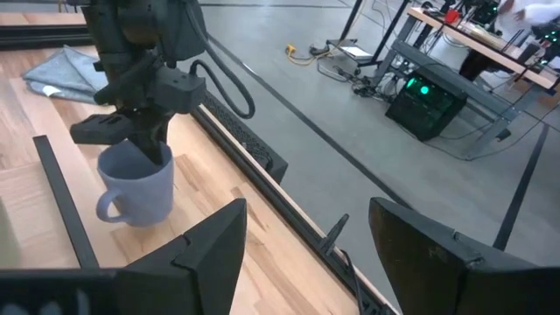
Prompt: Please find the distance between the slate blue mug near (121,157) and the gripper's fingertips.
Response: Measured from the fingertips, the slate blue mug is 13.6 in away.

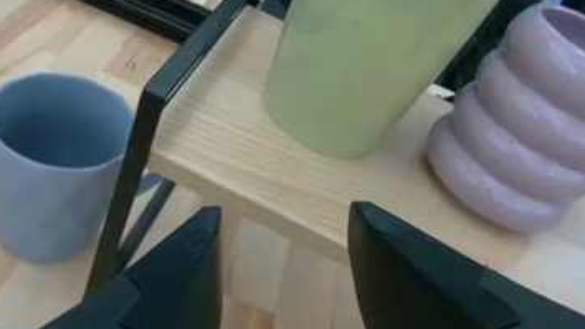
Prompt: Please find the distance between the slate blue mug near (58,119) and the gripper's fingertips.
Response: Measured from the fingertips, the slate blue mug is 11.0 in away.

